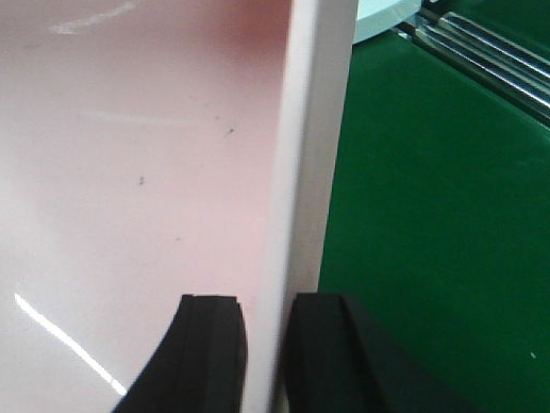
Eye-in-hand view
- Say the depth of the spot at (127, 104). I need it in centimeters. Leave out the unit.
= 21.9
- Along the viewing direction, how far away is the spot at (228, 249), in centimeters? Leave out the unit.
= 19.7
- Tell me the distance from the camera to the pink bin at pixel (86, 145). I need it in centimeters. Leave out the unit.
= 21.9
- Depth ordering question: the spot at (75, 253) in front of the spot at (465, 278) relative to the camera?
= yes
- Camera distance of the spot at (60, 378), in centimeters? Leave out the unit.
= 20.4
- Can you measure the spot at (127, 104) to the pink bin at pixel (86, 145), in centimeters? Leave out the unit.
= 2.4
